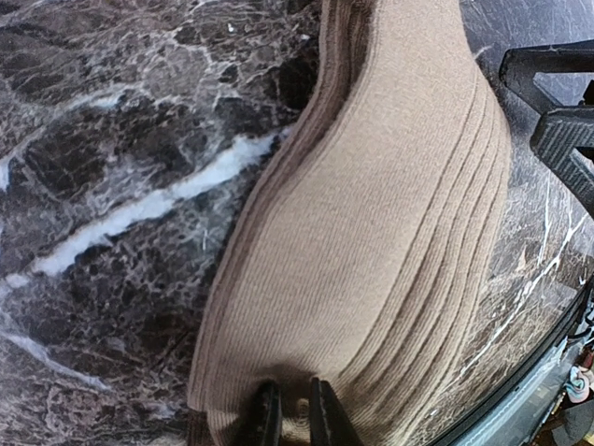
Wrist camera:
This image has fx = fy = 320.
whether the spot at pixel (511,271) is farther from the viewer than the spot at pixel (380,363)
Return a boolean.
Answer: True
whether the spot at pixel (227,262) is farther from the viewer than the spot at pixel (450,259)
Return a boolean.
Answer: False
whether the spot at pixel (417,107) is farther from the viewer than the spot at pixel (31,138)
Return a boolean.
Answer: True
